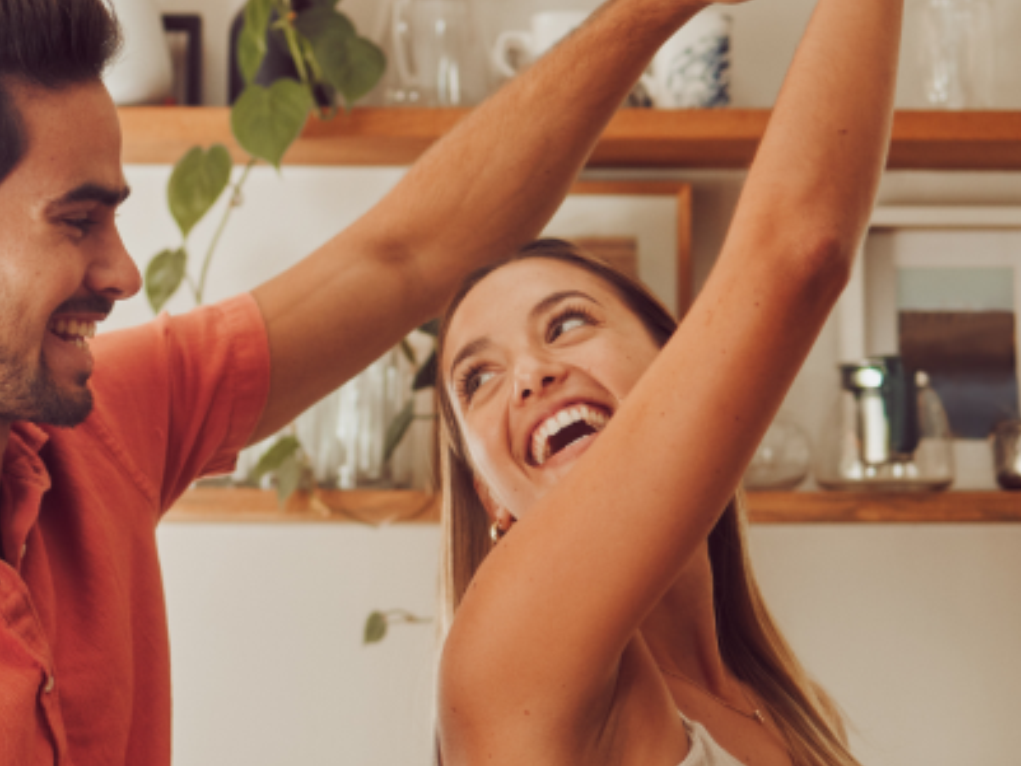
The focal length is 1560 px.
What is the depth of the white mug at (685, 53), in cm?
208.2
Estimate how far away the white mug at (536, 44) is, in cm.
211.7
